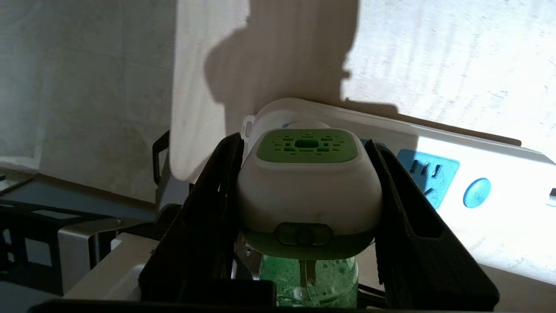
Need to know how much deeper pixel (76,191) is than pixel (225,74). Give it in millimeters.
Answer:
1231 millimeters
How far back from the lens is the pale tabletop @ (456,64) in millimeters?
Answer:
182 millimeters
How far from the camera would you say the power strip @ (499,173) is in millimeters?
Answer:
185 millimeters
